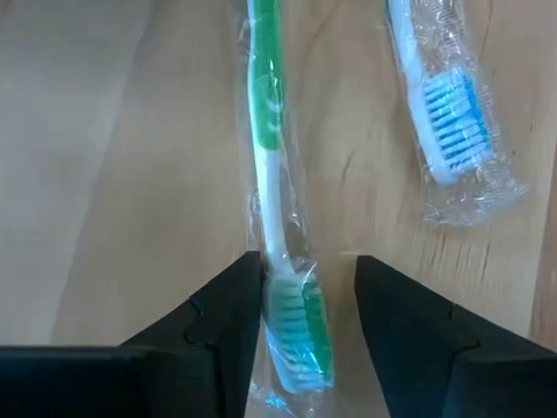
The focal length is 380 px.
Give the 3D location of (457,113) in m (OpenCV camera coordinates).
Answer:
(0.047, -0.025, 0.099)

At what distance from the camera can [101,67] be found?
0.355 ft

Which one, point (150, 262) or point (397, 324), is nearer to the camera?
point (397, 324)

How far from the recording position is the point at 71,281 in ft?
0.33

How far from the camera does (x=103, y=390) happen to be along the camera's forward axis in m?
0.04

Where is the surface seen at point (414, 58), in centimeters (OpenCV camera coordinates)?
(3.8, -4.2, 10.6)

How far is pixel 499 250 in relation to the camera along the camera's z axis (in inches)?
4.14

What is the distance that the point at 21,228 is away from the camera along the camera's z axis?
103 mm

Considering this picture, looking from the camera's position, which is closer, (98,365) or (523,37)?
(98,365)

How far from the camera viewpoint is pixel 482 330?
64mm

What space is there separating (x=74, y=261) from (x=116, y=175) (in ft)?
0.09

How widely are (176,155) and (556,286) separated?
0.11 meters

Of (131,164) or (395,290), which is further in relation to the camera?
(131,164)

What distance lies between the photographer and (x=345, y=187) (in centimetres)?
10.6

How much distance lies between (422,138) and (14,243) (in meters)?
0.12

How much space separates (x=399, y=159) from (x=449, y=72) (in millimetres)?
27

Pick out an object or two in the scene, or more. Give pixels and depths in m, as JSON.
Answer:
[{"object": "wood-plank tabletop", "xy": [52, 174], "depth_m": 0.105}, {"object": "slim green-and-white toothbrush", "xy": [275, 186], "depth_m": 0.097}]

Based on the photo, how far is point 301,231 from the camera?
10.1cm
